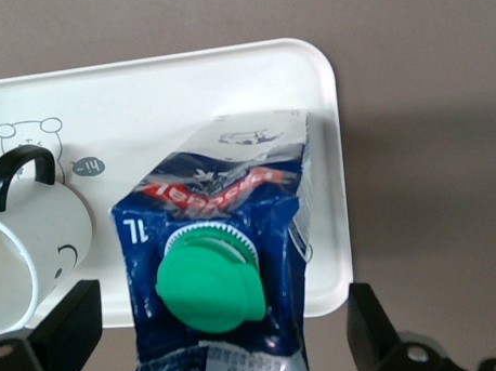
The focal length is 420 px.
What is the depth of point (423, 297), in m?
0.333
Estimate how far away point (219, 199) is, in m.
0.152
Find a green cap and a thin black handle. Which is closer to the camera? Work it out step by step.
Green cap: pixel (208, 279), depth ≈ 12.5 cm
Thin black handle: pixel (1, 172), depth ≈ 26.6 cm
Comparison: 12.5 < 26.6
Answer: green cap
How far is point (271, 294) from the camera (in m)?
0.129
